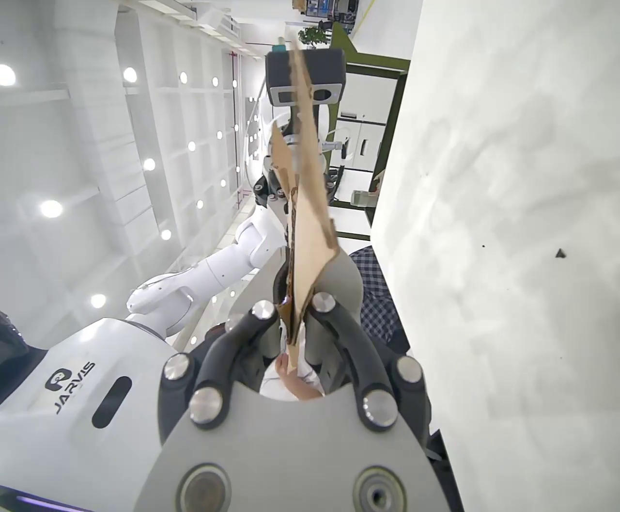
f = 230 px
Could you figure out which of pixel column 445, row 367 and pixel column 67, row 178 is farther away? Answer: Pixel column 67, row 178
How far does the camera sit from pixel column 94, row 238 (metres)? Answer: Approximately 3.42 meters
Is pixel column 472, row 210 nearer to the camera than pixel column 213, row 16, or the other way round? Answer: Pixel column 472, row 210
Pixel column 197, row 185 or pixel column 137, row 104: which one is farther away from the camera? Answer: Pixel column 197, row 185
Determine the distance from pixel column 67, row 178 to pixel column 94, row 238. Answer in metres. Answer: Approximately 0.95 meters
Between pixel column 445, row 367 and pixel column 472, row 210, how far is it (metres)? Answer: Approximately 0.20 meters
